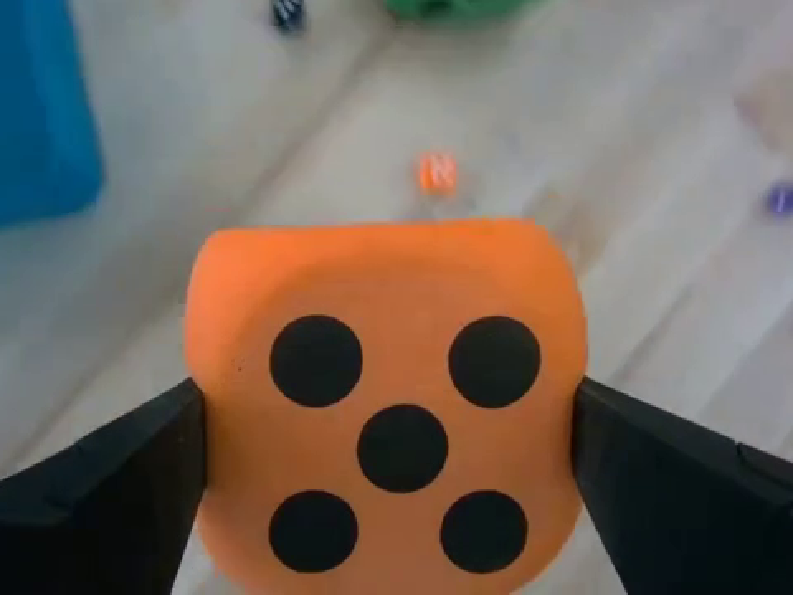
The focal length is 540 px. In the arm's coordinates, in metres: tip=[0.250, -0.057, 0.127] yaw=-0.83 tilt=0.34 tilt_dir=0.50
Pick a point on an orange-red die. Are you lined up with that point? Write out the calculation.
Orange-red die: at (387, 337)
Going straight down, the gripper lands at: (391, 395)
Error right in the picture ≈ -0.003 m
Error up in the picture ≈ 0.013 m
Picture right, in the arm's axes = (cos(yaw), sin(yaw)) = (cos(-0.83), sin(-0.83)) = (0.675, -0.738)
Picture up, in the arm's axes = (-sin(yaw), cos(yaw)) = (0.738, 0.675)
Move = error right × picture right + error up × picture up = -0.003 × (0.675, -0.738) + 0.013 × (0.738, 0.675) = (0.008, 0.011) m
Goal = tip + move = (0.250, -0.057) + (0.008, 0.011) = (0.258, -0.046) m
Length of the move = √(0.008² + 0.011²) = 0.014 m
Lined up (within 0.02 m)? 0.014 < 0.02, so yes
